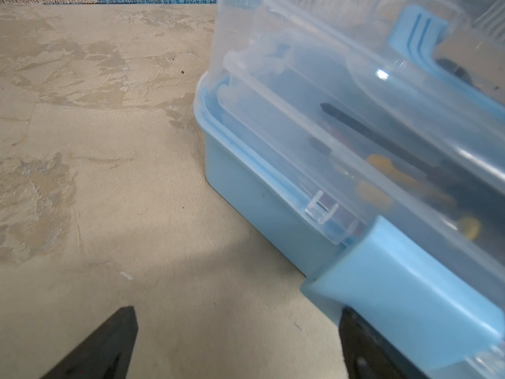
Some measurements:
Is the blue latch near x=413, y=304 less than 45 millimetres from the gripper's fingertips?
Answer: nope
